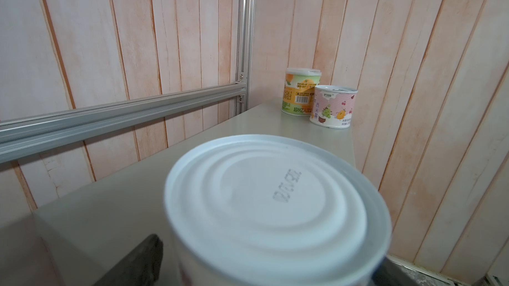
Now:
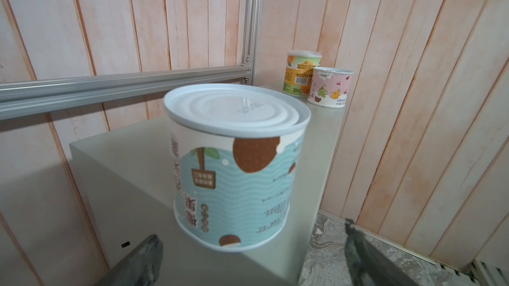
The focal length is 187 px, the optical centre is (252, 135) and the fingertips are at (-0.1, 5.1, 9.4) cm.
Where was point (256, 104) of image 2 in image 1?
[292, 174]
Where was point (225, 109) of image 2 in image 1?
[255, 190]
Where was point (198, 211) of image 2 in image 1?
out of view
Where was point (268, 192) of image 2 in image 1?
out of view
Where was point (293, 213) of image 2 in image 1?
out of view
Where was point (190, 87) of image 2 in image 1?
[197, 147]
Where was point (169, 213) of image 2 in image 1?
out of view
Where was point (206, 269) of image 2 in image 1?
out of view
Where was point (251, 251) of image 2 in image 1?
out of view
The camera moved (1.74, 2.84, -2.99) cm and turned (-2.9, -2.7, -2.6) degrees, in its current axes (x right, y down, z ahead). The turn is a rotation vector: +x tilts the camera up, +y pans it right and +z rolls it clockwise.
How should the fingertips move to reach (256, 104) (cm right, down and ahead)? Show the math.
Match in image 1: (292, 174)
Lens distortion: small
Corrected for the turn = (292, 174) rotated by (2.9, 2.7, 2.6) degrees = (299, 167)
Shift in y = 167 − 104 = 63 px
Pixels from centre = 167 − 135 = 32 px
Depth = (focal length × move down − pixels from centre × move ahead) ÷ shift = (187 × 2.84 − 32 × (-2.99)) ÷ 63 = (531.08 − (-95.68)) ÷ 63 = 626.76 ÷ 63 = 9.9 cm
Right of the camera = (x − centre x) × depth ÷ focal length = (256 − 252) × 9.9 ÷ 187 = 0.2 cm
Down from the camera = (y − centre y) × depth ÷ focal length = (104 − 135) × 9.9 ÷ 187 = -1.6 cm
From the fingertips = (right, down, depth) − fingertips = (0.2, -1.6, 9.9) − (-0.1, 5.1, 9.4) = (0.3, -6.7, 0.5) cm
Would closing now pinch that exact spot? no
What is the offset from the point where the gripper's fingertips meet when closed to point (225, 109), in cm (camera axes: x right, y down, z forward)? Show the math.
Match in image 1: (255, 190)
Lens distortion: small
Corrected for the turn = (255, 190) rotated by (2.9, 2.7, 2.6) degrees = (261, 180)
Shift in y = 180 − 109 = 71 px
Pixels from centre = 180 − 135 = 45 px
Depth = (focal length × move down − pixels from centre × move ahead) ÷ shift = (187 × 2.84 − 45 × (-2.99)) ÷ 71 = (531.08 − (-134.55)) ÷ 71 = 665.63 ÷ 71 = 9.4 cm
Right of the camera = (x − centre x) × depth ÷ focal length = (225 − 252) × 9.4 ÷ 187 = -1.4 cm
Down from the camera = (y − centre y) × depth ÷ focal length = (109 − 135) × 9.4 ÷ 187 = -1.3 cm
From the fingertips = (right, down, depth) − fingertips = (-1.4, -1.3, 9.4) − (-0.1, 5.1, 9.4) = (-1.3, -6.4, 0.0) cm
Would closing now pinch that exact spot? no
